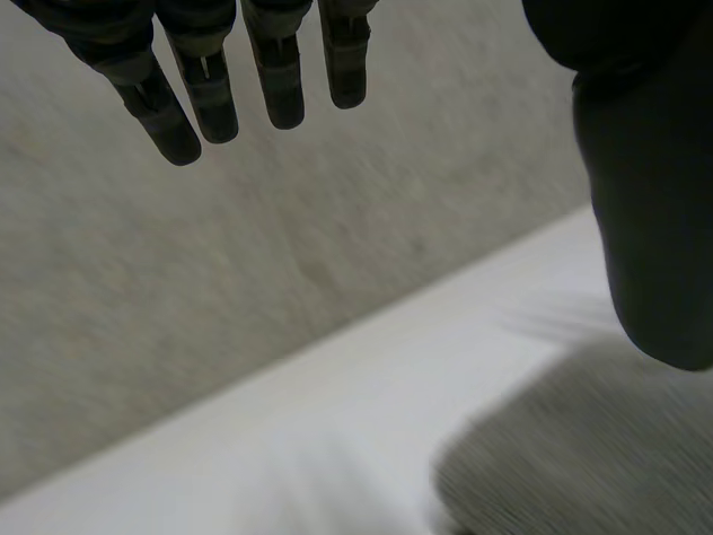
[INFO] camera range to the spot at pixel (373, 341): 24.4 inches
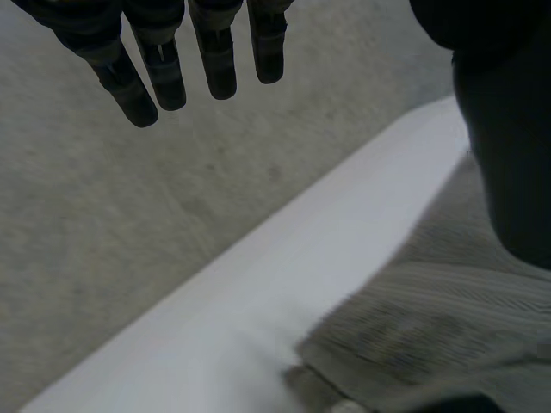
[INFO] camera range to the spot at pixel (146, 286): 23.5 inches
